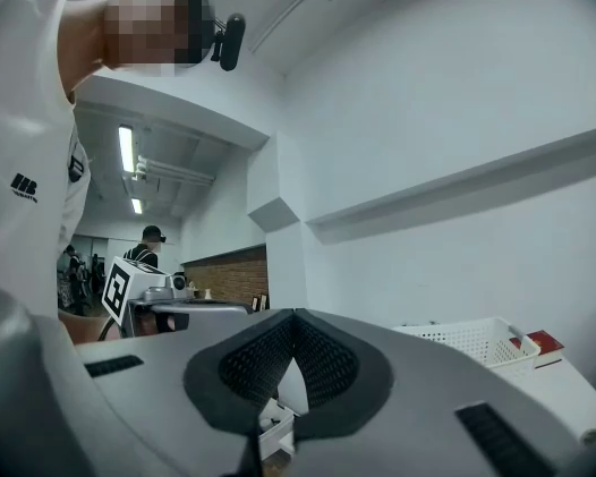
Work out how far pixel (440,130) is from the camera's viewpoint. I need it in cm. Round it.
That's 54 centimeters.
Work out how far pixel (450,289) is from the camera's viewpoint. I need it in cm. Round it.
That's 62 centimeters.
Work out how far pixel (197,231) is from the camera's viewpoint. I need it in cm. Round it.
That's 316 centimeters.
Work out how far pixel (325,356) is from the camera's viewpoint. I need it in cm. Round it.
That's 7 centimeters.
Work out how far pixel (154,151) is from the camera's viewpoint. I need it in cm. Round it.
That's 213 centimeters.
